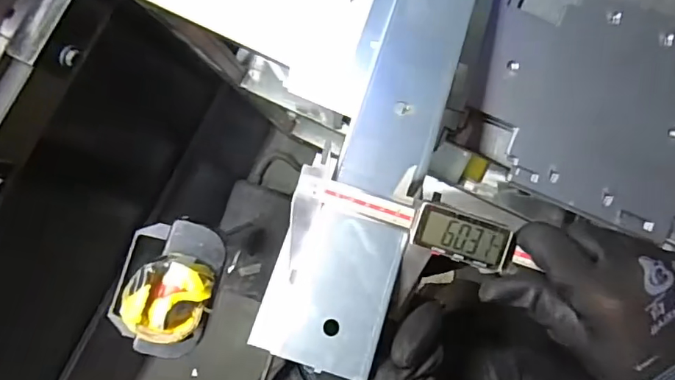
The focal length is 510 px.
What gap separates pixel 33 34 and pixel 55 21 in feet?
0.079

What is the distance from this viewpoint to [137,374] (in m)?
1.403

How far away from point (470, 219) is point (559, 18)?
0.805 ft

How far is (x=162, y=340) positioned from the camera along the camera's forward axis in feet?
1.838

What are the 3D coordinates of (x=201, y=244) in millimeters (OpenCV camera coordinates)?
(-161, 65, 626)

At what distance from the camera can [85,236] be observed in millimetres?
1222

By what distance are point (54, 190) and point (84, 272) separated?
0.212m

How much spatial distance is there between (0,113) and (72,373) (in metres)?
0.740

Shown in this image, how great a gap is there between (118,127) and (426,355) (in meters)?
1.083

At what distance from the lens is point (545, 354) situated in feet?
1.456

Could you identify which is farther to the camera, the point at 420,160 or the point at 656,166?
the point at 656,166

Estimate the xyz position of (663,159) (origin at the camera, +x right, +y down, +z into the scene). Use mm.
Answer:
(288, -27, 426)

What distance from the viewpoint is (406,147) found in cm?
33.9

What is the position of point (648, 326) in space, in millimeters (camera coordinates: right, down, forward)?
(165, 72, 261)

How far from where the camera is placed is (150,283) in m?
0.561

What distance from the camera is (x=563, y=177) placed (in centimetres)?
42.8

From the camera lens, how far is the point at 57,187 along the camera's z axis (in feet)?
3.729

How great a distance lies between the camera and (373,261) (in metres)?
0.325

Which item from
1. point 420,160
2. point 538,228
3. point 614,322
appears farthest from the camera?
point 420,160

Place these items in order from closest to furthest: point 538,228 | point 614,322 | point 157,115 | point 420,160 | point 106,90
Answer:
1. point 614,322
2. point 538,228
3. point 420,160
4. point 106,90
5. point 157,115

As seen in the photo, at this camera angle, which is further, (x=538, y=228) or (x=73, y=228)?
(x=73, y=228)

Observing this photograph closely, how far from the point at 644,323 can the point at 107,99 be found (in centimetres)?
114.6

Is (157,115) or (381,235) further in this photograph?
(157,115)
